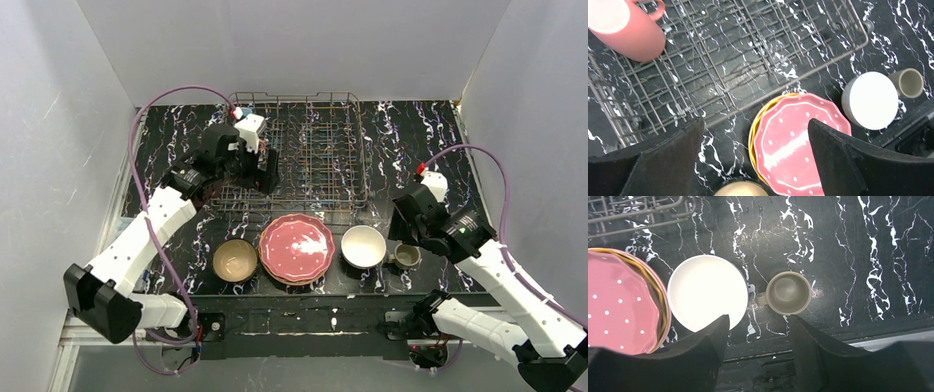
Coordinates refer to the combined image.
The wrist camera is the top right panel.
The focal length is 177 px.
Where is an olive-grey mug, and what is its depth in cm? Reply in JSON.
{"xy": [910, 83], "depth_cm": 41.6}
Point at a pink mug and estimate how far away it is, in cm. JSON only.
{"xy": [626, 30], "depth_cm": 24.2}
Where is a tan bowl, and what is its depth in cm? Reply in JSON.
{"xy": [741, 188], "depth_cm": 30.1}
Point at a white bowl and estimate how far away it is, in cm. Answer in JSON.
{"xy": [869, 100], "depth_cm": 35.7}
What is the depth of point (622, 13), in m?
0.236
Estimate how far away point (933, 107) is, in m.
0.467
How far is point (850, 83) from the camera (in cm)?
36.9
